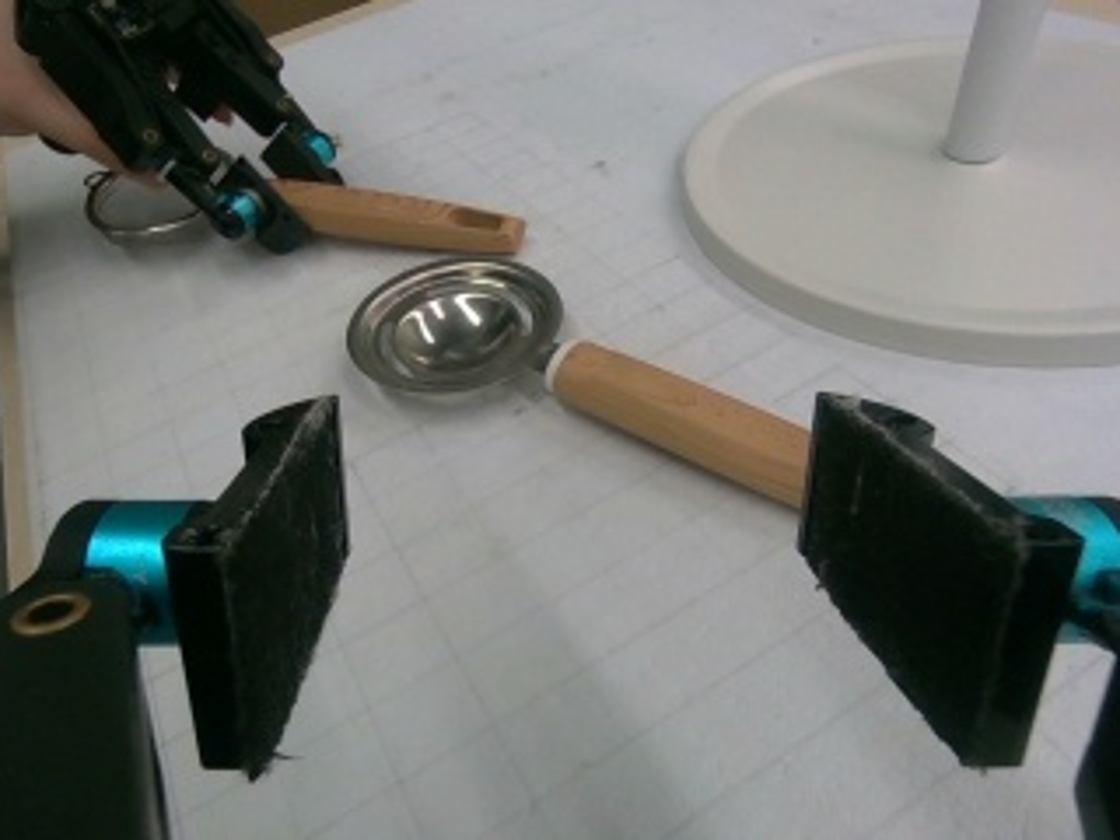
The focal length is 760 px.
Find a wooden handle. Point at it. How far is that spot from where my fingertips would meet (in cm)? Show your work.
Where the fingertips would meet: pixel (557, 462), depth ≈ 11.2 cm
Wooden handle: pixel (684, 421), depth ≈ 20.4 cm
Forward = object depth − fingertip depth = 20.4 − 11.2 = 9.2 cm
Right of the fingertips ≈ 4.1 cm
Down from the fingertips ≈ -0.5 cm
Distance = √(forward² + right² + down²) = √(9.2² + 4.1² + (-0.5)²) = 10.1 cm
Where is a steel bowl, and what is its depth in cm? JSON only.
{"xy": [456, 323], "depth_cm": 26.2}
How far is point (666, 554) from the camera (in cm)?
19.6
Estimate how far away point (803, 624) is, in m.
0.177
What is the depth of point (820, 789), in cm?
15.3
